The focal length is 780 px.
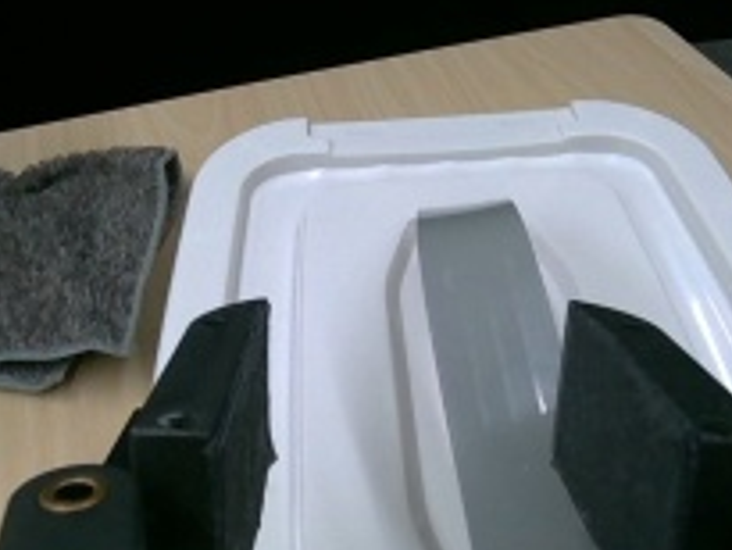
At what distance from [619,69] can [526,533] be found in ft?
1.55

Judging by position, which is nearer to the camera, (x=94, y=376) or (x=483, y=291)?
(x=483, y=291)

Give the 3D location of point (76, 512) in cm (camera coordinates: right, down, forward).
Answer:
(-2.4, 2.0, 6.3)

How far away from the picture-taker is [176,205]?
451 mm

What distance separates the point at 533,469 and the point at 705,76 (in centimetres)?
47.2

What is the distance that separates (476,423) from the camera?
157mm

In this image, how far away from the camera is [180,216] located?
444 millimetres

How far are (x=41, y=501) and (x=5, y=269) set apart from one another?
13.77 inches

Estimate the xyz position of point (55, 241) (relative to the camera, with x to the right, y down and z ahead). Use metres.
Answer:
(-0.153, -0.017, 0.376)

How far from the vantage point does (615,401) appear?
88mm

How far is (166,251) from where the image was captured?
42.3cm

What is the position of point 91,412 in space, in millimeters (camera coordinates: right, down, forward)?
(-126, 63, 347)

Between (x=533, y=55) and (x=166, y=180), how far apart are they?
28.7cm

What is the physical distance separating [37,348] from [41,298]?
0.03 metres

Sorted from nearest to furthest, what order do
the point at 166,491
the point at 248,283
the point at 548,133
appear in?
the point at 166,491, the point at 248,283, the point at 548,133

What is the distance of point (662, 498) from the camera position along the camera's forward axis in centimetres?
7.6

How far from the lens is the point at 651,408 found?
7.9 centimetres

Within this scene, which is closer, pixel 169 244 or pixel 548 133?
pixel 548 133

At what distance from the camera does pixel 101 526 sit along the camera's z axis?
0.200 ft

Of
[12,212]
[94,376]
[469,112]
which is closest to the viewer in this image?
[94,376]

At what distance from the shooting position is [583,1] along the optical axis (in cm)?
133.9

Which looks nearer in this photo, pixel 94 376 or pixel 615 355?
pixel 615 355

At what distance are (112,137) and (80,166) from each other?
7.0cm
